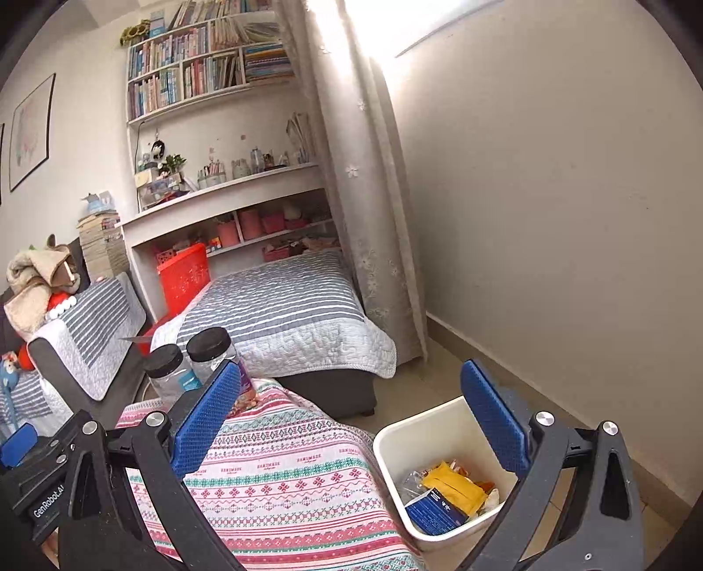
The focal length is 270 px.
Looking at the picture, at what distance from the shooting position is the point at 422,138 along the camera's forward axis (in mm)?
751

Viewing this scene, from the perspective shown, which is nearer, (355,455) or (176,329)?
(355,455)

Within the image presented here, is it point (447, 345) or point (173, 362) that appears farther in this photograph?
point (447, 345)

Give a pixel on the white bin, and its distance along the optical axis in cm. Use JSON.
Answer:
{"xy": [395, 444], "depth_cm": 41.0}

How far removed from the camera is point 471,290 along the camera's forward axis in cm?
77.3

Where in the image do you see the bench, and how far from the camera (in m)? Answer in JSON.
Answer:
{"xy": [281, 478], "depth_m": 0.334}

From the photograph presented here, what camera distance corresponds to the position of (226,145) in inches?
47.20

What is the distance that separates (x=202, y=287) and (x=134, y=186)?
77.5 cm

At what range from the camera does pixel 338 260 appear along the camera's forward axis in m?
0.938

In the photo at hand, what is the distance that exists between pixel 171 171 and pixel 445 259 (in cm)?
136.8

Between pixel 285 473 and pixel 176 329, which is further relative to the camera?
pixel 176 329

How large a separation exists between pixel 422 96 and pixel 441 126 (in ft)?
0.424

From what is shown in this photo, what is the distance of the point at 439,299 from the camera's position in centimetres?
94.8

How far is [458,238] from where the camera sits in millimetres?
762

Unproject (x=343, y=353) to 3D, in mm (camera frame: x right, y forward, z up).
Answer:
(-18, 557, -140)

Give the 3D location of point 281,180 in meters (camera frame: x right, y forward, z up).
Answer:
(-0.280, 0.995, 0.422)

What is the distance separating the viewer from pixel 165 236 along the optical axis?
3.753 feet

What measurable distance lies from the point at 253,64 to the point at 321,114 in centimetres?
77.6

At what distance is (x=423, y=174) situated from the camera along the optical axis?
813 millimetres
